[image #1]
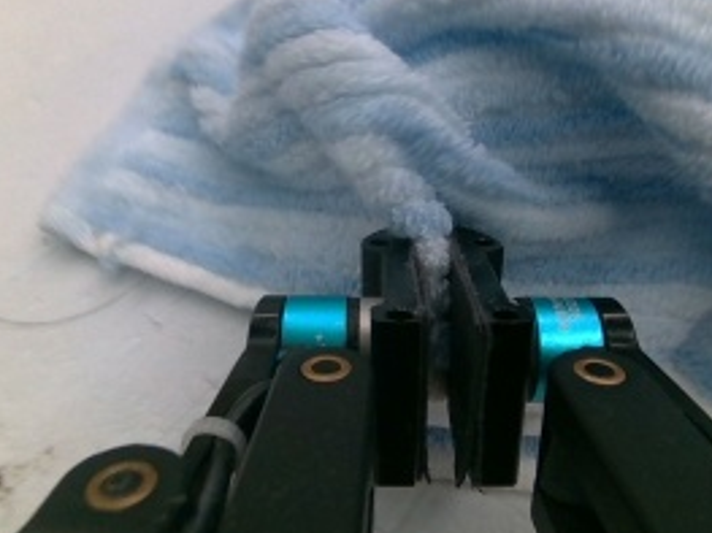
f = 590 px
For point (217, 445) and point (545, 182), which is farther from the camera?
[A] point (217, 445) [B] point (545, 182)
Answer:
[B]
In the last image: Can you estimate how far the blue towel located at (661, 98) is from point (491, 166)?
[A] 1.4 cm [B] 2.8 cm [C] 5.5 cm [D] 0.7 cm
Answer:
[B]
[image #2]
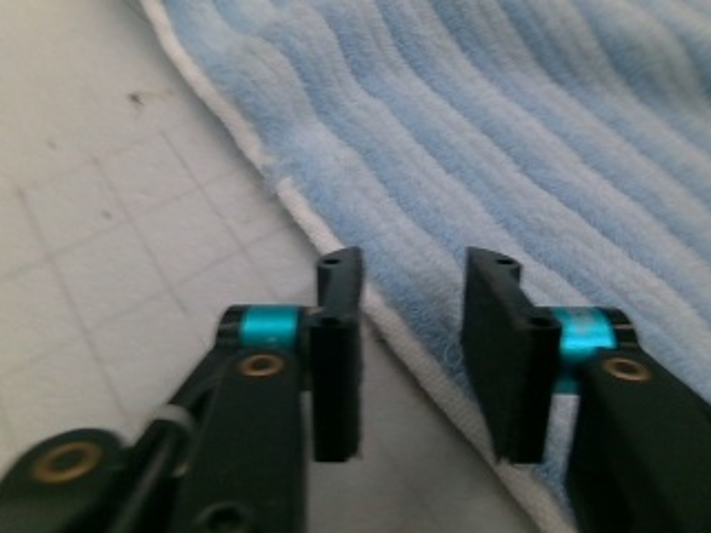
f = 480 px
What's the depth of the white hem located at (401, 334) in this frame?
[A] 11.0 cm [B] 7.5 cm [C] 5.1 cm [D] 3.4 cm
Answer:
[A]
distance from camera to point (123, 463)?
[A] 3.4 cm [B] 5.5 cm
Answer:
[B]
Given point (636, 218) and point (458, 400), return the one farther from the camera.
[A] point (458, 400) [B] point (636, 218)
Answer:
[B]
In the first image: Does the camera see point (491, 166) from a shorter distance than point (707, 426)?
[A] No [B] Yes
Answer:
[A]
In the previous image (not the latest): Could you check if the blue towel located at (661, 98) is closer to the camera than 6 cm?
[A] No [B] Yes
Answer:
[A]
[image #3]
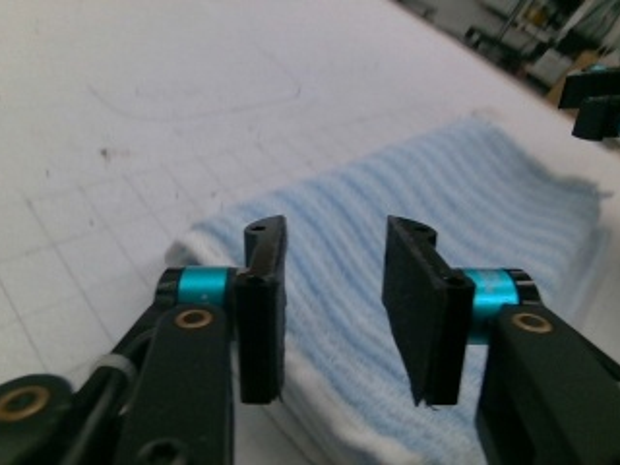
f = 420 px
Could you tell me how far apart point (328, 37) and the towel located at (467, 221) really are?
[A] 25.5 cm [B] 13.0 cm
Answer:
[A]
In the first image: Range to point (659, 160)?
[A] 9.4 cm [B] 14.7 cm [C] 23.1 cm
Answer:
[A]
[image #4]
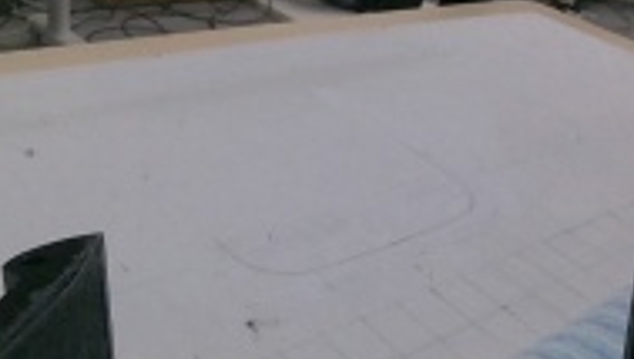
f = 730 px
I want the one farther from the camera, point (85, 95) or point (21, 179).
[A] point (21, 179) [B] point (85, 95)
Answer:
[B]
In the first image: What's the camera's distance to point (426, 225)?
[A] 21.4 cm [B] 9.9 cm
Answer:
[B]
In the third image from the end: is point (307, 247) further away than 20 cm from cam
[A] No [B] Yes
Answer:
[A]
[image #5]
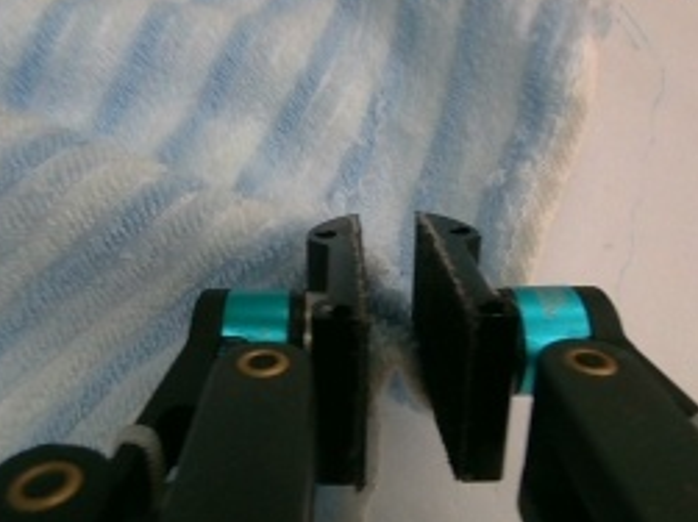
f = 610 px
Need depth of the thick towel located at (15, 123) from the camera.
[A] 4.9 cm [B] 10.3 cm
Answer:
[B]
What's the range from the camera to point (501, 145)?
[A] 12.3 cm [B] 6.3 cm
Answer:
[A]
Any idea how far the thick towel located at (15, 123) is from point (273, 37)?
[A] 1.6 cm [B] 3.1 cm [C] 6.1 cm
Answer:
[C]
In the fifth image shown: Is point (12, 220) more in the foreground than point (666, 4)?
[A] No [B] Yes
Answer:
[B]
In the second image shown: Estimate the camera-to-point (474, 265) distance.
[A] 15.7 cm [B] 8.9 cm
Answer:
[B]
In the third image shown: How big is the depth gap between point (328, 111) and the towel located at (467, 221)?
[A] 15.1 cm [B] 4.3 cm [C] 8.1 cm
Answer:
[B]
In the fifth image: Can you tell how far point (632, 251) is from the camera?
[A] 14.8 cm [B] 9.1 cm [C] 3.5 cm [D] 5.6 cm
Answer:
[A]
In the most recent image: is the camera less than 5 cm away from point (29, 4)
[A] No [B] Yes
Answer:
[A]
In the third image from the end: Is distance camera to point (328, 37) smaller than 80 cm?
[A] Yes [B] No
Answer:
[A]
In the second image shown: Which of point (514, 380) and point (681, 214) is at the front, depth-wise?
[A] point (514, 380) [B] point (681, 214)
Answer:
[A]
